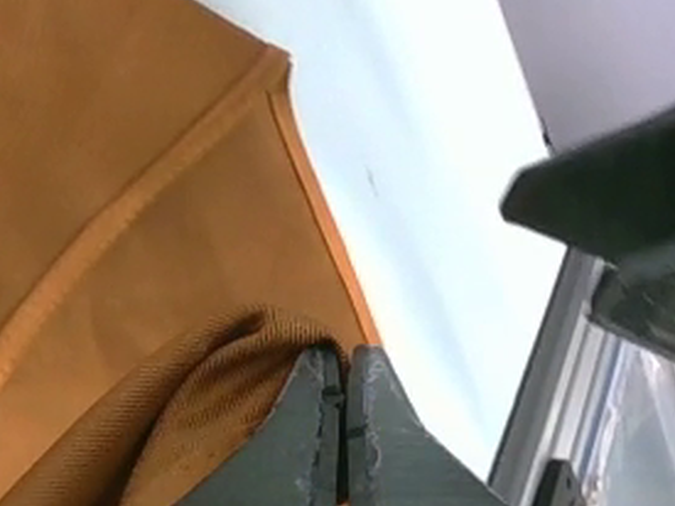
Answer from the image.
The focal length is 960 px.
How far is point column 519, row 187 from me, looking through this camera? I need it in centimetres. 24.0
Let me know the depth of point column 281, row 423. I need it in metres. 0.108
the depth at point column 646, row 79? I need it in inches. 23.3
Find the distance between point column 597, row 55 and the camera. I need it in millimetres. 590
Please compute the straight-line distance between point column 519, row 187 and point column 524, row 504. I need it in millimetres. 302
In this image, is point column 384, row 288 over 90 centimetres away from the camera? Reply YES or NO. NO
